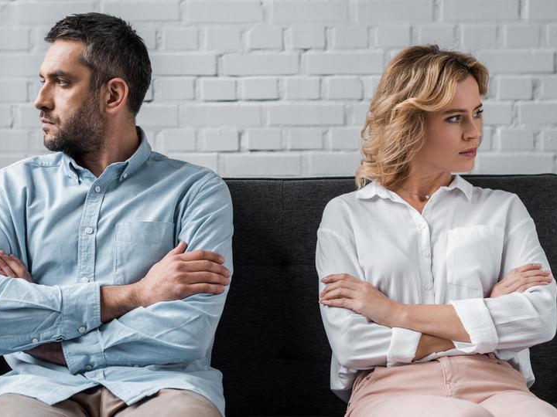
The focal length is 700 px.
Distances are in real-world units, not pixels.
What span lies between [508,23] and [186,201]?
1.35 metres

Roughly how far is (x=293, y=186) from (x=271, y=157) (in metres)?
0.44

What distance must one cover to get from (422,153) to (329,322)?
51cm

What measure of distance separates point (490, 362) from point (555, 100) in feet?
3.85

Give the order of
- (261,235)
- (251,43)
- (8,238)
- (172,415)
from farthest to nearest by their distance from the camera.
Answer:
(251,43) → (261,235) → (8,238) → (172,415)

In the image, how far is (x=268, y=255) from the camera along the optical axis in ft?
6.42

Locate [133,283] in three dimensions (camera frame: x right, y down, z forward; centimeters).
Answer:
(-35, 18, 166)

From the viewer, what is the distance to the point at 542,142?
243cm

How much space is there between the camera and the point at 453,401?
1437 millimetres

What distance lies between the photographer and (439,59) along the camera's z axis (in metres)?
1.79

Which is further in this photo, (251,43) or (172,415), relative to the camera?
(251,43)

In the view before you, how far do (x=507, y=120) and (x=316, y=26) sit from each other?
730mm

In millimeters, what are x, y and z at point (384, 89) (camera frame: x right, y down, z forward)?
(281, -316, 1877)

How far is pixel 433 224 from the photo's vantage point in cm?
180

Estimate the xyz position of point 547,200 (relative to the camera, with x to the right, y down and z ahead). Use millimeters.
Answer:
(752, -23, 2000)

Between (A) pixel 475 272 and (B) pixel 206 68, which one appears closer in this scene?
(A) pixel 475 272

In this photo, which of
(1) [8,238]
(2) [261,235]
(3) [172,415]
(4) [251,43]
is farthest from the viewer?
(4) [251,43]

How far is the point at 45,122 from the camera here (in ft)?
5.68

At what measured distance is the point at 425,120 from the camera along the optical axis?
1801 mm

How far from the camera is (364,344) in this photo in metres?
1.60

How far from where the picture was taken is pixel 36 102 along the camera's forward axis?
1702 millimetres

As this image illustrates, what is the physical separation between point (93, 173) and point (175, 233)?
0.29 m

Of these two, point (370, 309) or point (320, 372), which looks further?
point (320, 372)
